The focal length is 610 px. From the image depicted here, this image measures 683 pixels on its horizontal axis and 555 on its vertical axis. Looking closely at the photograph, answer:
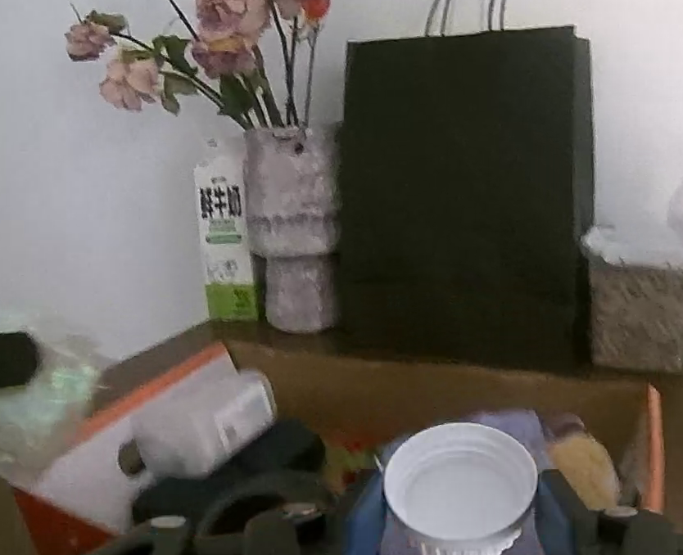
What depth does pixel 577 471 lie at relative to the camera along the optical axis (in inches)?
11.94

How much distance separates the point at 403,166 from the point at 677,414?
14.01 inches

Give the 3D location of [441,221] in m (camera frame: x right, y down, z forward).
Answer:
(0.098, -0.056, 0.599)

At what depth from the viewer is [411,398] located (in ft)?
1.390

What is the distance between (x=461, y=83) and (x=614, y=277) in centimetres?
23.7

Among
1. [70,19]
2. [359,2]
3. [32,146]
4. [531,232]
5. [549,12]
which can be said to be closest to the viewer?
[531,232]

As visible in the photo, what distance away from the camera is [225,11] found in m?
0.558

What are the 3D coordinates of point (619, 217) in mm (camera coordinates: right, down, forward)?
(298, -70, 611)

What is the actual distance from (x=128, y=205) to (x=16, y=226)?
1.379 ft

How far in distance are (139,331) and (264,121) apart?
55.1 centimetres

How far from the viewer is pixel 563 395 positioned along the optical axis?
1.220 feet

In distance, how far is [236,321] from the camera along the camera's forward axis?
79.6 cm

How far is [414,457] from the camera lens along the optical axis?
140 mm

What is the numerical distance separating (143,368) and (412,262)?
322 millimetres

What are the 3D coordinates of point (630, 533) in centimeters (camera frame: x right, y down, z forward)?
(4.3, 3.8, 7.8)

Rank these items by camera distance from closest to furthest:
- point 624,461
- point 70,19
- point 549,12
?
point 624,461, point 549,12, point 70,19

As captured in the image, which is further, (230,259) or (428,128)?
(230,259)

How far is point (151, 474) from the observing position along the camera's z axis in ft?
1.272

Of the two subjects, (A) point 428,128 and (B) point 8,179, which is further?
(B) point 8,179

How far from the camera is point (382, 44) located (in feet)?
1.989

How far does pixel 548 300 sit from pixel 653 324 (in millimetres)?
105

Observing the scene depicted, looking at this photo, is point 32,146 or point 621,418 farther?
point 32,146

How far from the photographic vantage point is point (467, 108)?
0.564 metres
